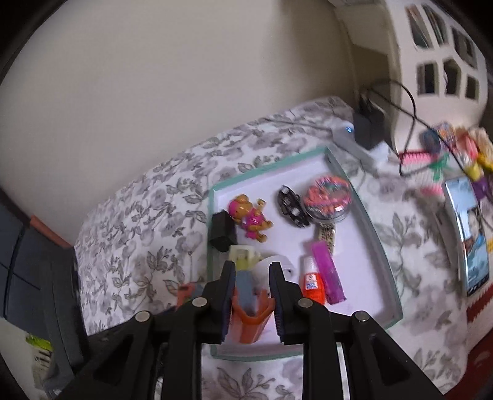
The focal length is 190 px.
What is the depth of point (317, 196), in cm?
23.6
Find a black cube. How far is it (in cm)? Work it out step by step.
Pixel: (221, 232)
Opposite edges: (219, 212), (224, 252)
Apparent size = √((224 − 219)² + (252 − 212)²) = 40 px
True size ≈ 6.2 cm
Depth = focal length × true size / apparent size = 190 × 6.2 / 40 = 29.4 cm
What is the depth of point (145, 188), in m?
0.54
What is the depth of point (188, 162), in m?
0.51
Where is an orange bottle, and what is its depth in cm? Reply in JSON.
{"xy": [312, 285], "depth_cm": 20.0}
